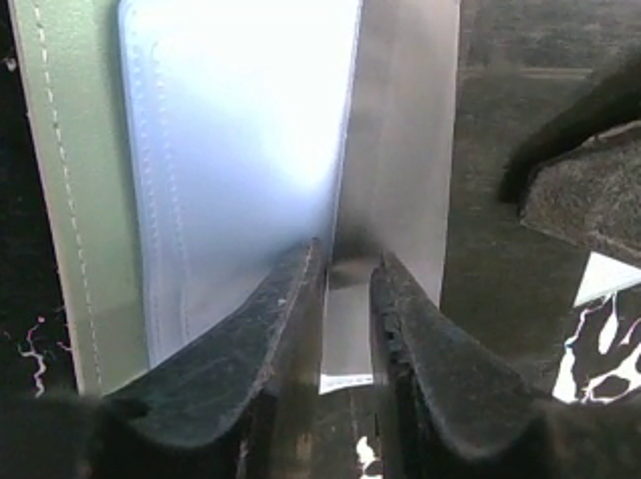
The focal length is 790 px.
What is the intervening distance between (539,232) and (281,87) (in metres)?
0.06

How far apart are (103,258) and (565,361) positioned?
0.14 m

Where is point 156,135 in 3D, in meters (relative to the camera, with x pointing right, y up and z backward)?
(-0.025, 0.016, -0.119)

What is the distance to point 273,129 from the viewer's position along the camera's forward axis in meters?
0.13

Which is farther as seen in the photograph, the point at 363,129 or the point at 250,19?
the point at 363,129

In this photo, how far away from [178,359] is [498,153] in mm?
76

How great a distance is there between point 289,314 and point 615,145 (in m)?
0.07

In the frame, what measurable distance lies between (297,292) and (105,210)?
0.03m

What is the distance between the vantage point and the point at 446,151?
141mm

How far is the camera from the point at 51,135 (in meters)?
0.11

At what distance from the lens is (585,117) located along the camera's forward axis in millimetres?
141

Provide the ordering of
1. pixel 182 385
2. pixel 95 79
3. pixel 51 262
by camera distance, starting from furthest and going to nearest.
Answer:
1. pixel 51 262
2. pixel 95 79
3. pixel 182 385

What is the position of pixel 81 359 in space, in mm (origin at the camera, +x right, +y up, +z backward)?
(-41, -20, -141)

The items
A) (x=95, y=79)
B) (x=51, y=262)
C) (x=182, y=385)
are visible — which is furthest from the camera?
(x=51, y=262)

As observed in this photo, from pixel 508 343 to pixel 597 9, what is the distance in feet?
0.26

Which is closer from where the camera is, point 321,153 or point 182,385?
point 182,385

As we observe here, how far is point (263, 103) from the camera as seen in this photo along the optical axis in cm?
12.4

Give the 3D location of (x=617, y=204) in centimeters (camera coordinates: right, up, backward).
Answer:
(5.2, 0.6, -13.7)

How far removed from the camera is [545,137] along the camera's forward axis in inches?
5.61

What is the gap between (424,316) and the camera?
10.6 centimetres

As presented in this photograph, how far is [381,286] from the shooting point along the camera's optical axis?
0.12m

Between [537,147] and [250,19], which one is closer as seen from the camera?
[250,19]

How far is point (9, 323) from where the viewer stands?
0.439 feet
